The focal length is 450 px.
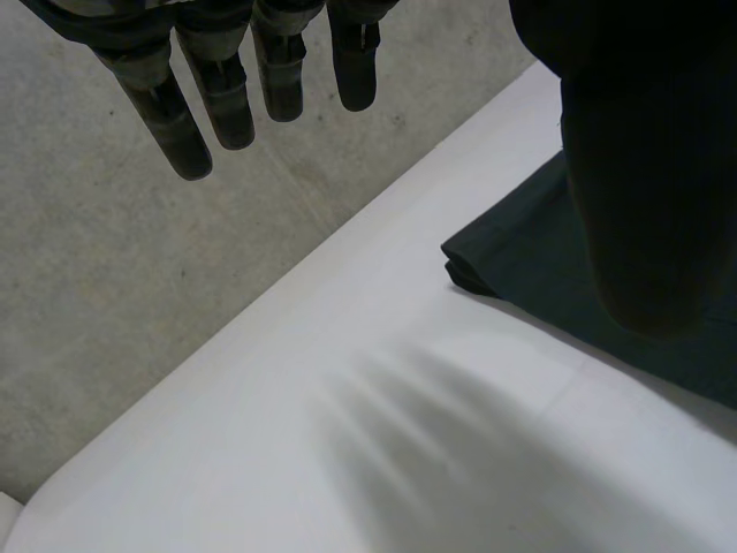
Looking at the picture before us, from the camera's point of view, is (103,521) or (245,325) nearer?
(103,521)

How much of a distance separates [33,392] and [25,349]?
59mm

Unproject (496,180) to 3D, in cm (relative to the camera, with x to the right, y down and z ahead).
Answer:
(13.9, -11.0, 49.4)

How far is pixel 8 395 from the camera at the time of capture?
58.5 cm

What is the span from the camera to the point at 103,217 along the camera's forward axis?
601 millimetres

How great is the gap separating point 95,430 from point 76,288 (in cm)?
20.2

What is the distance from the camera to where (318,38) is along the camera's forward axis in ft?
2.236

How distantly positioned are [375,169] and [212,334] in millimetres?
369

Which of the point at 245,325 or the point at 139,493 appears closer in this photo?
the point at 139,493

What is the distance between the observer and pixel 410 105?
0.758 meters

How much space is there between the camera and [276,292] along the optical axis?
669 millimetres

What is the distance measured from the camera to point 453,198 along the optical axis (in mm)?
532

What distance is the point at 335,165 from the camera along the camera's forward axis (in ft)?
2.367

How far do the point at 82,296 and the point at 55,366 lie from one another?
0.101 m

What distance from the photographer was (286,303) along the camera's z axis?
1.984ft

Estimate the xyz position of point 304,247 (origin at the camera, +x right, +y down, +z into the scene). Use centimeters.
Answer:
(-10.3, -5.3, 72.0)

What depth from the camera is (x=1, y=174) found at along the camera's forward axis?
1.802 ft

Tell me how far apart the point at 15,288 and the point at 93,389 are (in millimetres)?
166

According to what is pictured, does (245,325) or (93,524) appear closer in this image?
(93,524)

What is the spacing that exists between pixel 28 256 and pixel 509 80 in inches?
32.11

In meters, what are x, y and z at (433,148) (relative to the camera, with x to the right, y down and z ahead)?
(0.111, -0.230, 0.786)
